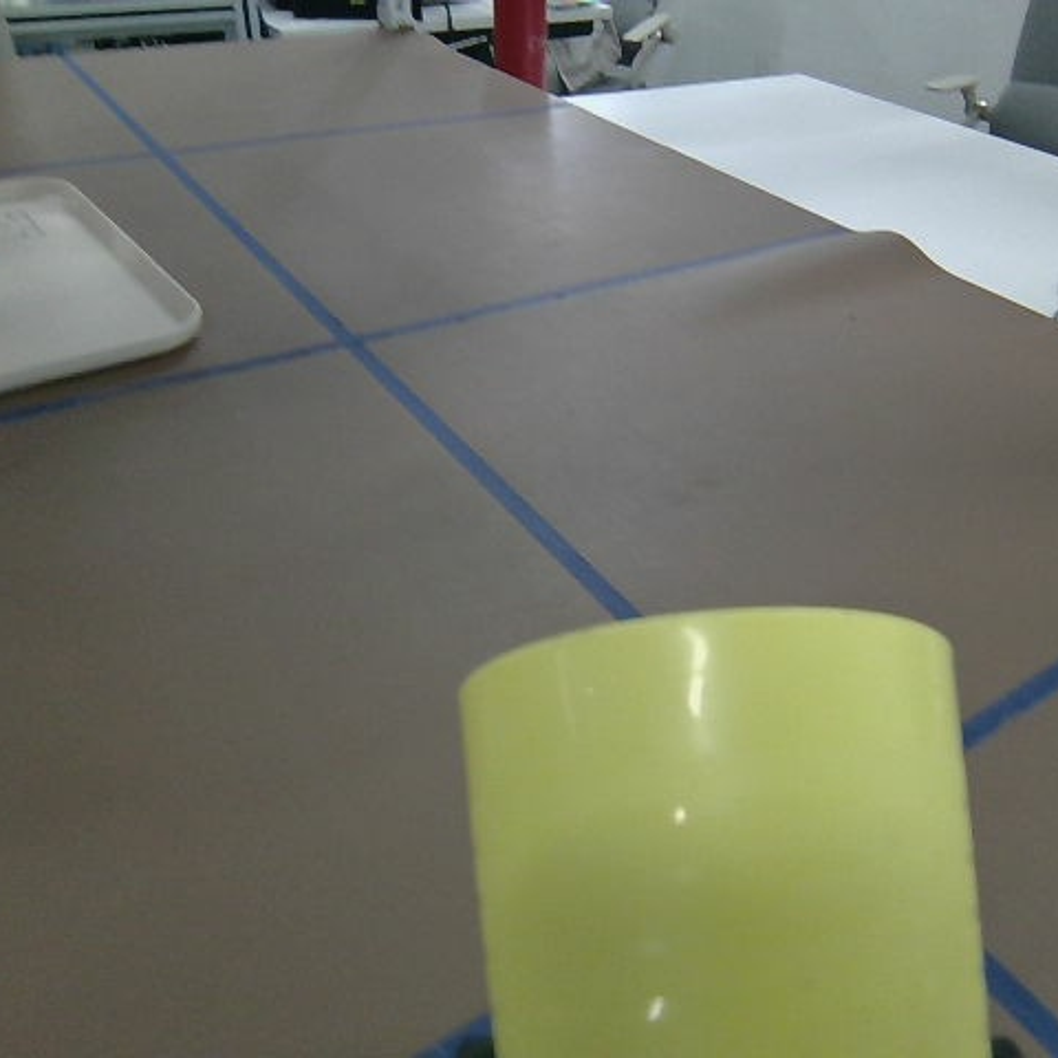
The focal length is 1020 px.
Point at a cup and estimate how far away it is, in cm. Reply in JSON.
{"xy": [721, 803], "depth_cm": 11.9}
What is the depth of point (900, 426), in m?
0.539
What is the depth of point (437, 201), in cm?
77.8
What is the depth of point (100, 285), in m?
0.620
